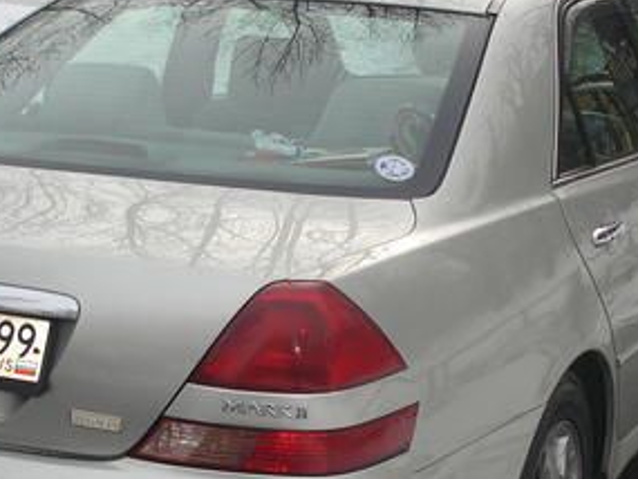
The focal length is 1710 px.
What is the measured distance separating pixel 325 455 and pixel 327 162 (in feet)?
2.92

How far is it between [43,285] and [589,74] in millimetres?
1909

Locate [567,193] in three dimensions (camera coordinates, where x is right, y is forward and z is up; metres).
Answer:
(0.60, 4.12, 0.11)

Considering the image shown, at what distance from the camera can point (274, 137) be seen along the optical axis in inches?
153

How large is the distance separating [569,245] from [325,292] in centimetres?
104

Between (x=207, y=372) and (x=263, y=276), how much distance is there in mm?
212

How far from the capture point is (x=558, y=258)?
3936 millimetres

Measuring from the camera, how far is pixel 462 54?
13.4 ft

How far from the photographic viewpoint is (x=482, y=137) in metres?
3.85

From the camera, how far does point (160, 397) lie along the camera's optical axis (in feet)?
10.2

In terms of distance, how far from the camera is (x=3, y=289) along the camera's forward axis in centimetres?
322

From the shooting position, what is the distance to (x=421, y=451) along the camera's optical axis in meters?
3.27

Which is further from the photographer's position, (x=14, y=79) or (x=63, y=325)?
(x=14, y=79)

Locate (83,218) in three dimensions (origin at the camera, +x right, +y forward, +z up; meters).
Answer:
(-0.47, 3.44, 0.04)

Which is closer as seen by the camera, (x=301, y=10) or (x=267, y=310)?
(x=267, y=310)

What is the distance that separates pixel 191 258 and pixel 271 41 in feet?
3.66

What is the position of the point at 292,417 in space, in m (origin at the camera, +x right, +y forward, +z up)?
(-0.05, 3.07, -0.32)

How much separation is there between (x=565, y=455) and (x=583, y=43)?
3.85 ft

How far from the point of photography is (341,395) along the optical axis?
3.10 m

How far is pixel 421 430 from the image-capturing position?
3274mm

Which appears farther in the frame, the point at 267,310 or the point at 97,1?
the point at 97,1
